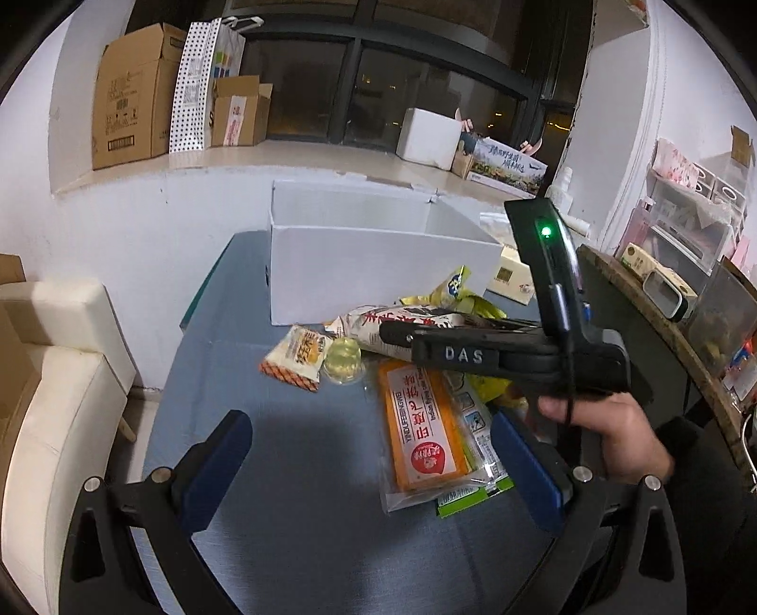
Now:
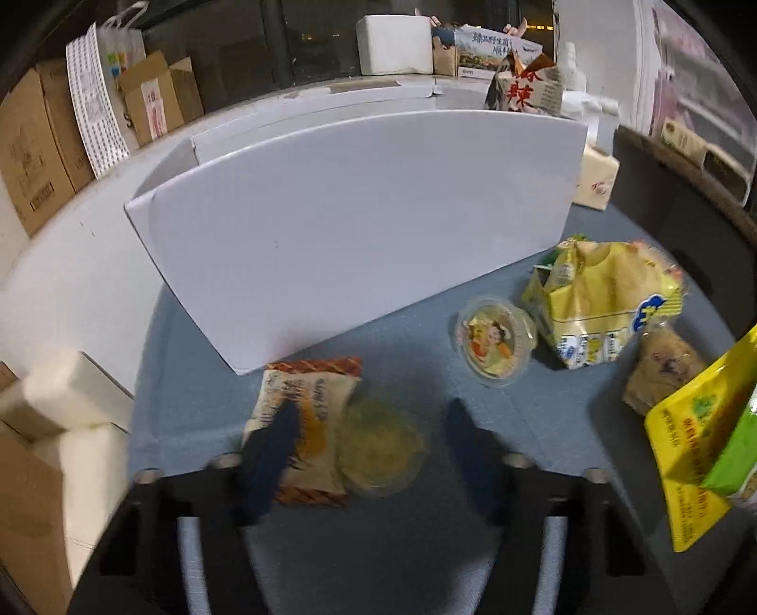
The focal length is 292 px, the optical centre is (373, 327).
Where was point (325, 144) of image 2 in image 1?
[358, 237]
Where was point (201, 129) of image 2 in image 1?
[277, 171]
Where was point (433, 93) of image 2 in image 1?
[430, 201]
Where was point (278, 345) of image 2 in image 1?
[304, 317]
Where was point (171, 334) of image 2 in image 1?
[230, 294]
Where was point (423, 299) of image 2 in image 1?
hidden
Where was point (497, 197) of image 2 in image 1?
[428, 277]
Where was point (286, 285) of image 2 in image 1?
[319, 287]
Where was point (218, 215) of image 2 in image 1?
[309, 248]
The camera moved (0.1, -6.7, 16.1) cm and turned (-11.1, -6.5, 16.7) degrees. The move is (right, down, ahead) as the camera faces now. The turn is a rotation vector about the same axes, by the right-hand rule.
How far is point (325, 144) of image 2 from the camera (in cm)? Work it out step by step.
In image 1: (358, 237)
Lens distortion: too large to triangulate
Depth by eye ≈ 9.2 cm
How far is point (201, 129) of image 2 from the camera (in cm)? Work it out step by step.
In image 1: (277, 171)
Lens distortion: too large to triangulate
Depth by eye ≈ 24.0 cm
